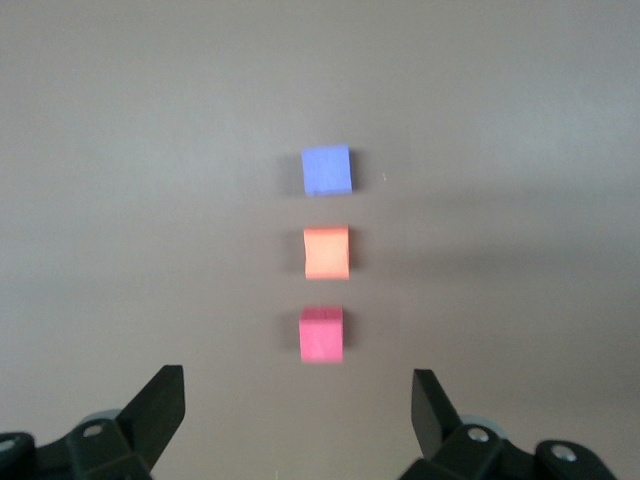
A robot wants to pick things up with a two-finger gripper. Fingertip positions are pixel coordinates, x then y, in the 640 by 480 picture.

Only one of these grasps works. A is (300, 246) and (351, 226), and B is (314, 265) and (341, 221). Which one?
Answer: A

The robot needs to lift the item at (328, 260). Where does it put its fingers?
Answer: [[300, 250], [355, 249]]

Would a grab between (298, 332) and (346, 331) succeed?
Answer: Yes

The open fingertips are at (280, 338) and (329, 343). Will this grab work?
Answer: No

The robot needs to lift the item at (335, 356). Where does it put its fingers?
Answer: [[295, 333], [349, 332]]

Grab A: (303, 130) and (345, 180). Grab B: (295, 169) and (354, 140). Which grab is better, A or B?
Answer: B

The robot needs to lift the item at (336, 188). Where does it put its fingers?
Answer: [[298, 174], [357, 169]]

